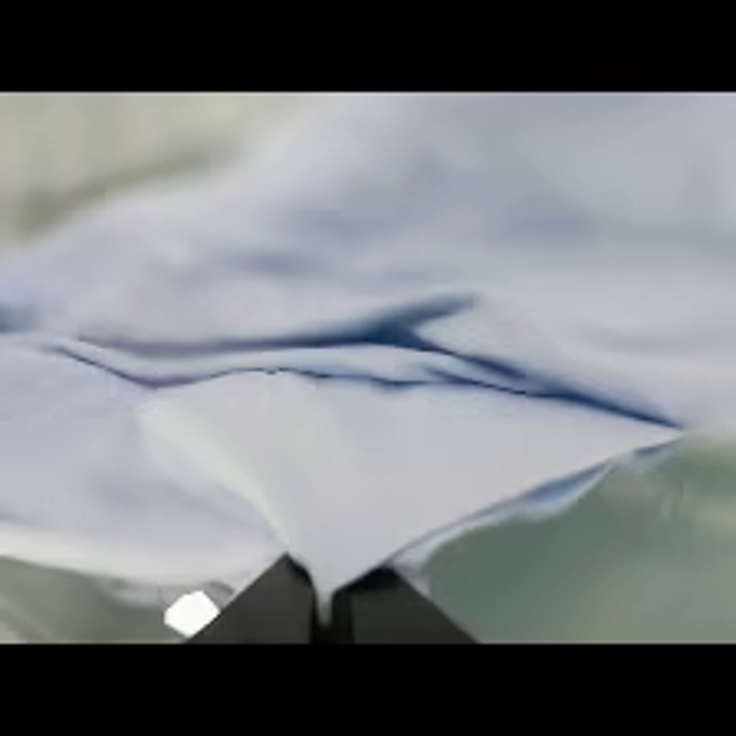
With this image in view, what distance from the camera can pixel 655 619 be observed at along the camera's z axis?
1.003 feet

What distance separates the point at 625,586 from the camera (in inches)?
12.23

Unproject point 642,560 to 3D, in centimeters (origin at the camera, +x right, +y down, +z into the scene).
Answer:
(13.1, 6.1, 30.5)

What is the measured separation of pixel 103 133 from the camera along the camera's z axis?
0.470 meters

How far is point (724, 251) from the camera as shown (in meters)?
0.268

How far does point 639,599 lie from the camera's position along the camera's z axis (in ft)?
1.011

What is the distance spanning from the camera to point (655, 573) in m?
0.303

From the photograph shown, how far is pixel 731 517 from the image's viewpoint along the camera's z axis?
11.14 inches

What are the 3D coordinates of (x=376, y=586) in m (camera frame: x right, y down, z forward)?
(0.012, 0.037, 0.156)

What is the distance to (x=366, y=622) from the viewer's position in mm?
144

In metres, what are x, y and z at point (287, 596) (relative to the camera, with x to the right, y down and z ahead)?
(-0.006, 0.037, 0.150)

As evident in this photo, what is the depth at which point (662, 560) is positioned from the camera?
0.987 feet
